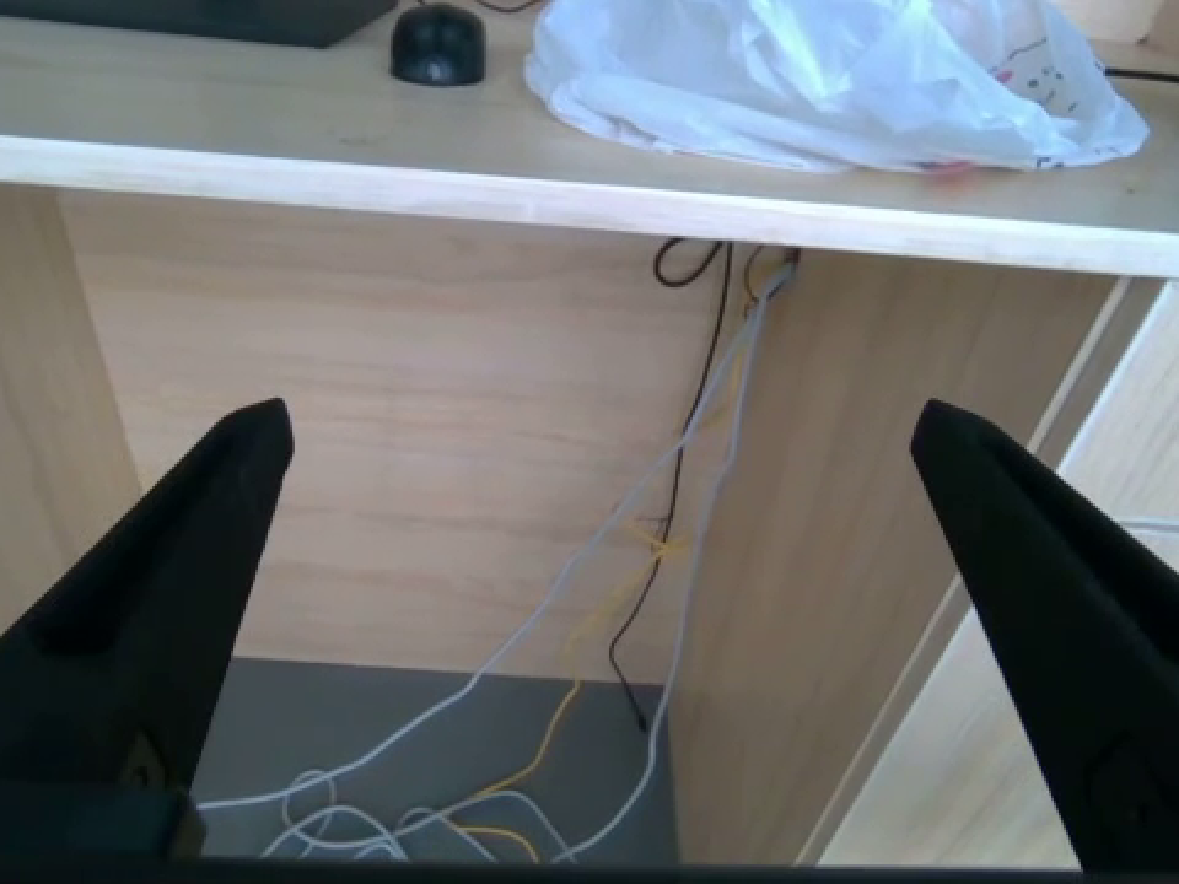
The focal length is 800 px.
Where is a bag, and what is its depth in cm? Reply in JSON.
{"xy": [821, 72], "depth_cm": 28.4}
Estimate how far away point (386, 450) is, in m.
0.962
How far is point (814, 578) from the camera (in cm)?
65.2
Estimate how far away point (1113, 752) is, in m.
0.083
